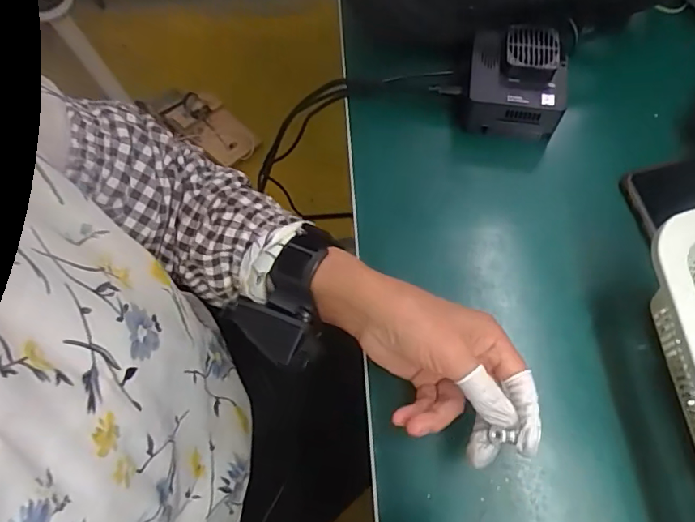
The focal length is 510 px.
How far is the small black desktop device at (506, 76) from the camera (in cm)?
42.4
